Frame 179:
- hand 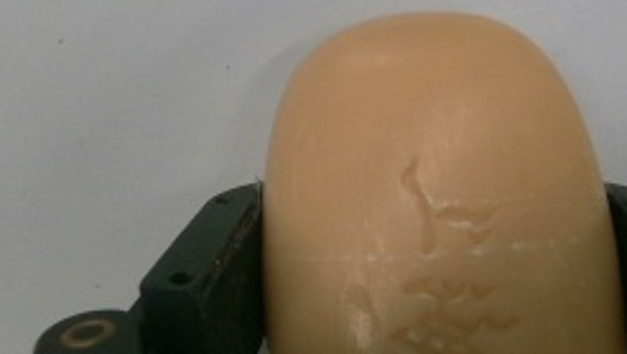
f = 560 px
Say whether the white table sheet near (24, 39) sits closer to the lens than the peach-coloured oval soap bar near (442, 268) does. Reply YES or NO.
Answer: NO.
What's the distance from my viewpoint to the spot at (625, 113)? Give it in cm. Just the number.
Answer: 10.8
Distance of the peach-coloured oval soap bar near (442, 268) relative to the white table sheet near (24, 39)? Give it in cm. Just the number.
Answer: 10.3
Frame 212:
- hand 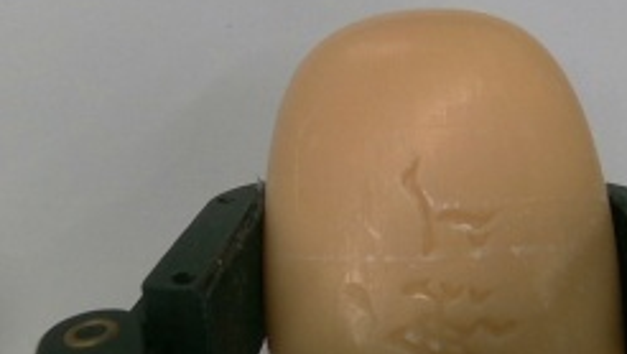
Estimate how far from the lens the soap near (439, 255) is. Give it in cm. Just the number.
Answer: 7.3
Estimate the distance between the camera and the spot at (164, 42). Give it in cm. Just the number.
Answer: 17.8
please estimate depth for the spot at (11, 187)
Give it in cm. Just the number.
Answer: 16.9
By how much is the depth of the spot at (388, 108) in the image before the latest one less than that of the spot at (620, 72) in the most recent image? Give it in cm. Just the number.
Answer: 8.1
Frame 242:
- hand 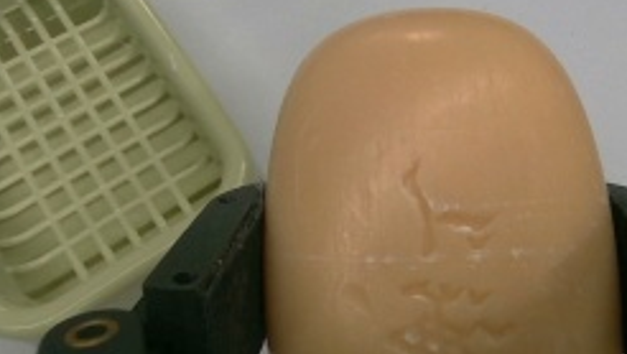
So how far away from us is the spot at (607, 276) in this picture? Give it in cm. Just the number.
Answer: 7.7
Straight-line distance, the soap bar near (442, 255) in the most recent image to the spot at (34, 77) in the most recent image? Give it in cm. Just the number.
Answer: 17.2
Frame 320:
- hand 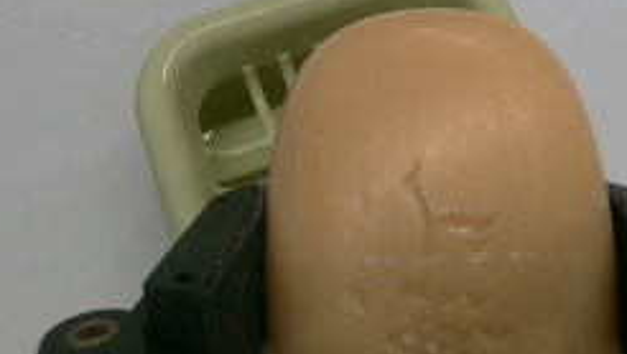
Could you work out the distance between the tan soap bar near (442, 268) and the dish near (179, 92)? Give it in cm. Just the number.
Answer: 7.4
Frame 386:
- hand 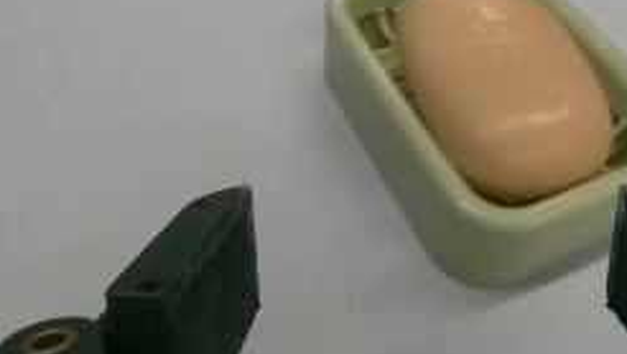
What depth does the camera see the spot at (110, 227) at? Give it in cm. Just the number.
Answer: 18.8
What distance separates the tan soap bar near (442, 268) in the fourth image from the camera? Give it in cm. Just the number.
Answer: 7.2
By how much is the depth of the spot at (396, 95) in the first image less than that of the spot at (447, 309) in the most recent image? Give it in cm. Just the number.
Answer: 8.2
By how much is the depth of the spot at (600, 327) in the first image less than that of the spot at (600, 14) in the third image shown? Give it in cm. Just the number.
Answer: 14.1
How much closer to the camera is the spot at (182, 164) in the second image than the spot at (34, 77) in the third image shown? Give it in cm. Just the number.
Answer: 3.2
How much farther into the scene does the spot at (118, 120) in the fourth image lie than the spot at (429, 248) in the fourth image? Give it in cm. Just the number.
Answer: 7.9
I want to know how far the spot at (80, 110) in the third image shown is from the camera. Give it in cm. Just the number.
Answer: 19.2
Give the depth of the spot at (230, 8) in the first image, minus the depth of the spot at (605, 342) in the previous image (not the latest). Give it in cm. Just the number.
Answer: 4.6
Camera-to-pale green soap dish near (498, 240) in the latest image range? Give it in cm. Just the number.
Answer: 14.9
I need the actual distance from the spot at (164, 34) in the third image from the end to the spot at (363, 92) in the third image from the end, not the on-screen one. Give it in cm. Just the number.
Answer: 12.0
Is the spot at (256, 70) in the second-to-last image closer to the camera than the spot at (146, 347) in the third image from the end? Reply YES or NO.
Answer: NO.
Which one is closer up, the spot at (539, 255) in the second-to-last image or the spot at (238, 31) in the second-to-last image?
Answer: spot at (539, 255) in the second-to-last image
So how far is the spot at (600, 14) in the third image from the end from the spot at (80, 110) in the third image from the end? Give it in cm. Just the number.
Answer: 19.9
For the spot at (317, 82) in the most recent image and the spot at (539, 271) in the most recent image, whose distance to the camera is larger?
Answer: spot at (317, 82) in the most recent image
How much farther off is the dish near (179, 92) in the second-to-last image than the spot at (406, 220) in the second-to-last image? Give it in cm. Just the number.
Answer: 4.8
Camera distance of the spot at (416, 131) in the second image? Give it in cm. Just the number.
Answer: 7.7
